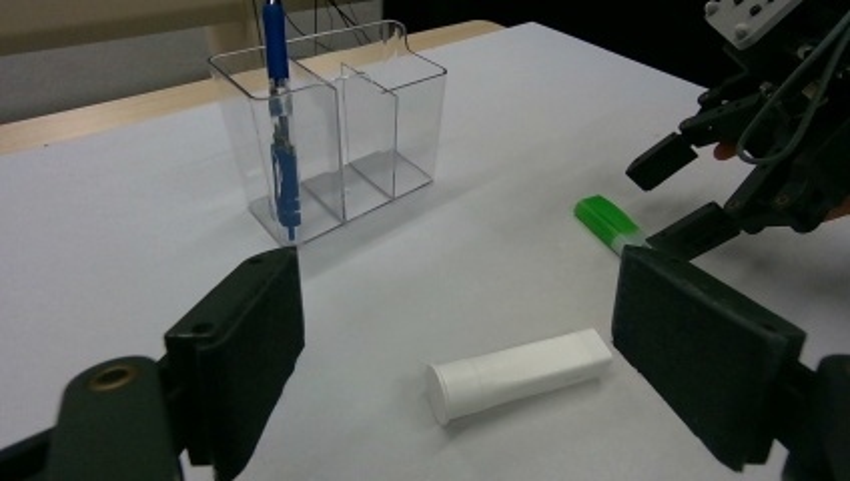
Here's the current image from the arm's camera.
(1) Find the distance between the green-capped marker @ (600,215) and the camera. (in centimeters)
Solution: 29.9 centimeters.
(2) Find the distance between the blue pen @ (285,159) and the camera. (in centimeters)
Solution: 23.0 centimeters.
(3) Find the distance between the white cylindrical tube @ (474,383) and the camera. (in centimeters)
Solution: 19.2 centimeters.
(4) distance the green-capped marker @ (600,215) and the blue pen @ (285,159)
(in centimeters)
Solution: 20.8 centimeters.
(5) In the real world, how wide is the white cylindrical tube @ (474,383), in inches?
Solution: 0.9 inches.
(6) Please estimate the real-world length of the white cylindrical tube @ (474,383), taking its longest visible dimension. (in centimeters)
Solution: 8.9 centimeters.
